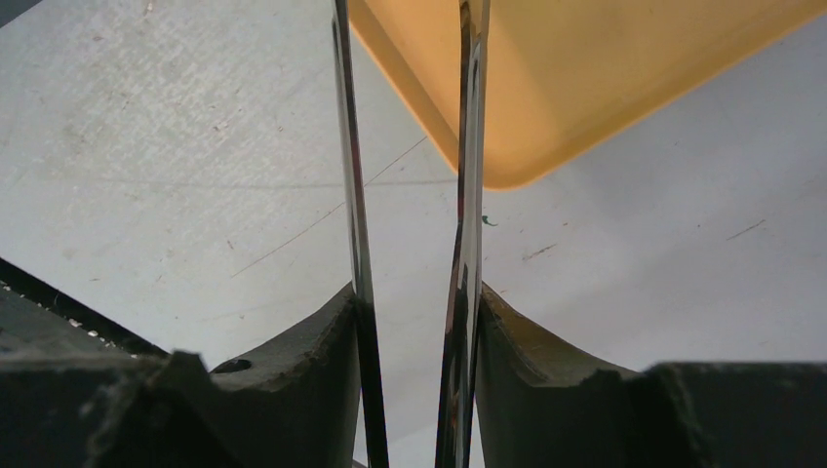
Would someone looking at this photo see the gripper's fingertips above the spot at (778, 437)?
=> yes
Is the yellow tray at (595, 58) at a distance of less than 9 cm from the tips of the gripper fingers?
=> no
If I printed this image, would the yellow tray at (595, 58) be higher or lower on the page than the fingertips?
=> higher
